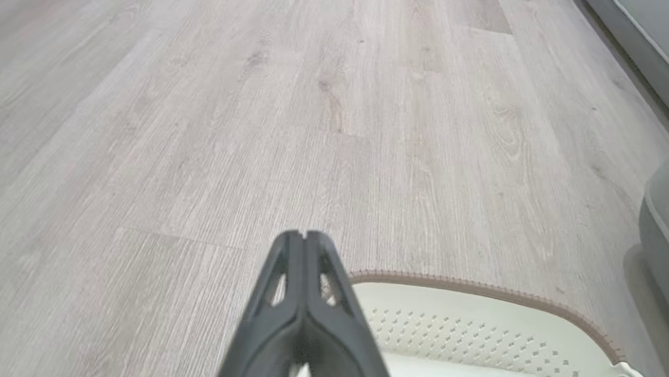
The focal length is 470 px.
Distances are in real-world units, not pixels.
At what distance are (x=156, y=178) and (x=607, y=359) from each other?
0.64 meters

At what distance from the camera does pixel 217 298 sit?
23.29 inches

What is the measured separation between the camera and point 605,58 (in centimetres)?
131.9

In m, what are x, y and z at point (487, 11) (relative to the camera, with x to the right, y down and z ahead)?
(0.471, -0.549, 1.451)

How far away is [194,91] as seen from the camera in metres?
0.92

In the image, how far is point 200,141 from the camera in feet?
2.66

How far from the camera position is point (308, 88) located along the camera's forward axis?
98.0 cm

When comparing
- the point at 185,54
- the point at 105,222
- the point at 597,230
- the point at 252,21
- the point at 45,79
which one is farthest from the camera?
the point at 252,21

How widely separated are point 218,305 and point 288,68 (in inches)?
24.16

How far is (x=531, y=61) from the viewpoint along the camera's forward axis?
1238 millimetres

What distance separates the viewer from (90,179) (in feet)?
2.33

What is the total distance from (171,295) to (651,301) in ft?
2.26

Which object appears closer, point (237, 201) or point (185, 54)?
point (237, 201)

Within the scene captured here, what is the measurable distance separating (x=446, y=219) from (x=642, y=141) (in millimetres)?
577

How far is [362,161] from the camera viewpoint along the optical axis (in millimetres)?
831

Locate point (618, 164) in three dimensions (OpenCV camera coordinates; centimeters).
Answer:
(56.7, -4.8, 94.2)

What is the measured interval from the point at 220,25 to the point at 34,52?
0.42m

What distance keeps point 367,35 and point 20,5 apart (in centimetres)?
86.7

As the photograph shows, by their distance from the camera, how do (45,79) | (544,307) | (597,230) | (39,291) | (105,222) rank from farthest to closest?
1. (45,79)
2. (597,230)
3. (105,222)
4. (39,291)
5. (544,307)

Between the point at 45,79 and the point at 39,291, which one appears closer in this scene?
the point at 39,291

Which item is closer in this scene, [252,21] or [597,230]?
[597,230]

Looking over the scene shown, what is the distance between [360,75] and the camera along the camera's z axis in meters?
1.05

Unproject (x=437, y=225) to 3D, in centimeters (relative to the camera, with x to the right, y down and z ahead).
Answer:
(16.3, 5.8, 74.5)
